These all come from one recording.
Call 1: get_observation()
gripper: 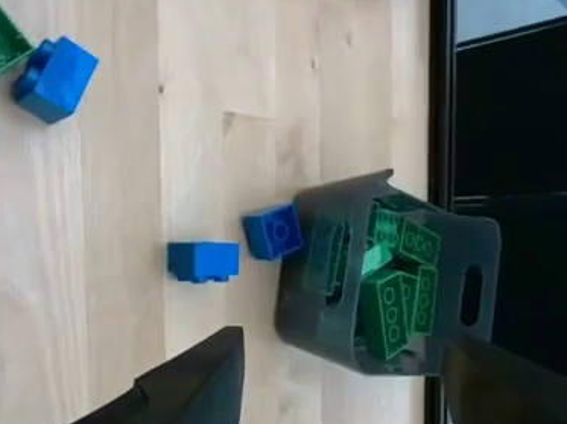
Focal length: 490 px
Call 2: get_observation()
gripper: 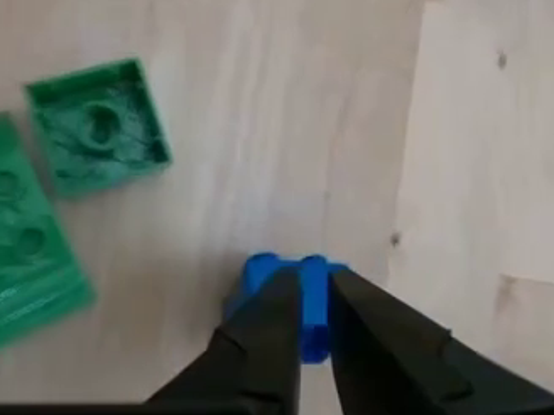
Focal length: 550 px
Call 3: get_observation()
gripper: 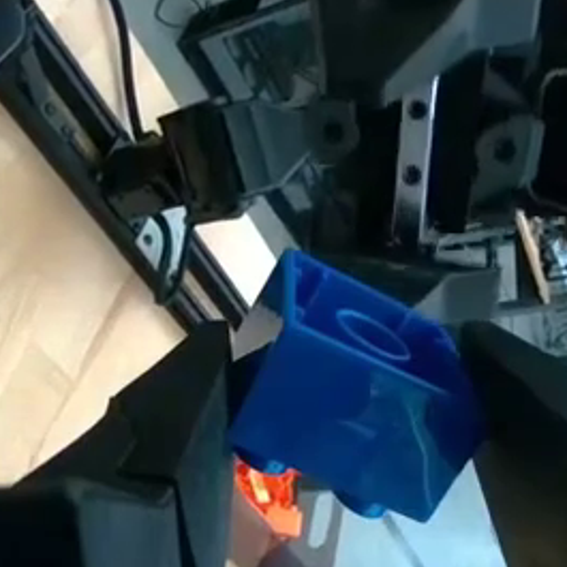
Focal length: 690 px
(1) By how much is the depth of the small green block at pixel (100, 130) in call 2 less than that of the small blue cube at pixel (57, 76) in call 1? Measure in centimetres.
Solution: 7.9 cm
